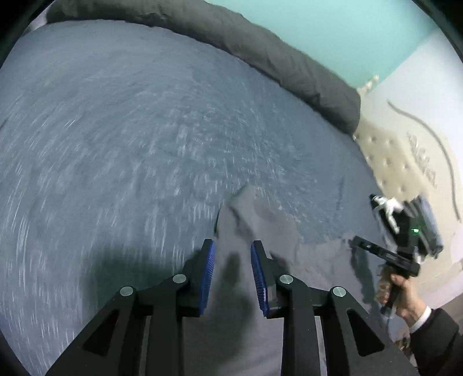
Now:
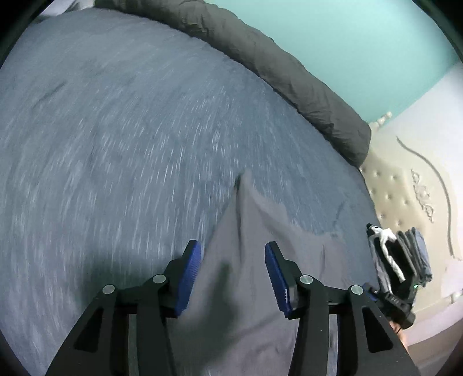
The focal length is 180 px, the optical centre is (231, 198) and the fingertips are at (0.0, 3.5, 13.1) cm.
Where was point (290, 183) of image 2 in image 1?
[282, 171]
